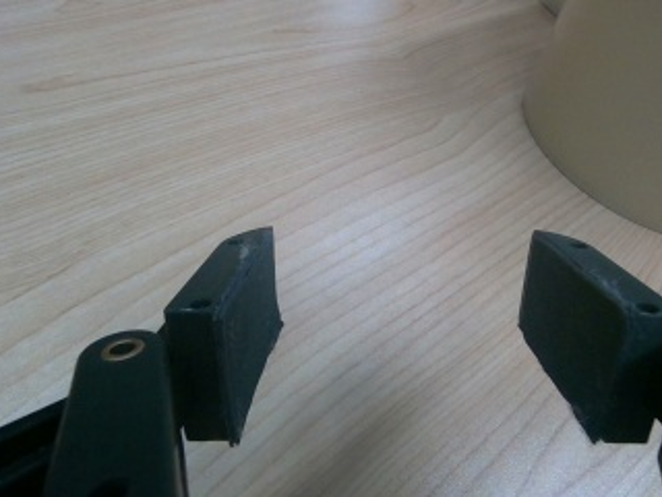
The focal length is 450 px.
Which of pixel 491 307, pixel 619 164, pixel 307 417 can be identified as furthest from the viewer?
pixel 619 164

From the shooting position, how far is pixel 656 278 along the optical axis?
0.550 ft

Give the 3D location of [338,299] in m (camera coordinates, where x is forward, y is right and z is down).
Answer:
(0.148, 0.003, 0.017)

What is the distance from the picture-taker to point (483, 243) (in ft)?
0.552

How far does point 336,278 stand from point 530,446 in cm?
7.8

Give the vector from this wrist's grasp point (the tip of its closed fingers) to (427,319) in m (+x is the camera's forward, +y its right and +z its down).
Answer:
(0.034, 0.015, 0.016)

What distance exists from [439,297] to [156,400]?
11.0 cm

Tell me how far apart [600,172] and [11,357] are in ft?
0.715

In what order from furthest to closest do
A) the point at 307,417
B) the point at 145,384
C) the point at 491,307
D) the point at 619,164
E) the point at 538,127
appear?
1. the point at 538,127
2. the point at 619,164
3. the point at 491,307
4. the point at 307,417
5. the point at 145,384

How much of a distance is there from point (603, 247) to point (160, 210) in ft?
0.560

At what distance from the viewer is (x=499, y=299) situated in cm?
15.4

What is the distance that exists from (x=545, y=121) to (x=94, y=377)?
206 millimetres

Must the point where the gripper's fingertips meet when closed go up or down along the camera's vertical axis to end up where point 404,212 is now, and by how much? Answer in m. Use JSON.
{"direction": "up", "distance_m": 0.022}

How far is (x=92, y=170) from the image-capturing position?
0.550ft

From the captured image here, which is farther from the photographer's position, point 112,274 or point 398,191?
point 398,191

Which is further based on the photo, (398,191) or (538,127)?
(538,127)

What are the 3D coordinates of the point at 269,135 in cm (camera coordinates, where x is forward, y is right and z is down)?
(19.0, -2.5, -4.7)

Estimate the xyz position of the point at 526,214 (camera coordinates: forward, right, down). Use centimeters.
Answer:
(18.0, 8.1, -1.4)

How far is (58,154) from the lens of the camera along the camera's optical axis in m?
0.171

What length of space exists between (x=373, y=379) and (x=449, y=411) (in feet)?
0.079

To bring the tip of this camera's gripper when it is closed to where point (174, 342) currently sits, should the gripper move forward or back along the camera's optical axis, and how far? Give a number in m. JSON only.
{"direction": "back", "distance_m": 0.040}

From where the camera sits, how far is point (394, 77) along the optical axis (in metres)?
0.225

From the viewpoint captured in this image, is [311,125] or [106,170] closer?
[106,170]

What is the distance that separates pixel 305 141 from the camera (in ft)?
0.622

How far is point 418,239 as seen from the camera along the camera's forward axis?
6.53 inches

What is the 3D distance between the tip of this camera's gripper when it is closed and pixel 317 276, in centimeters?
4.5

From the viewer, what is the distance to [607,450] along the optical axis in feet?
0.415
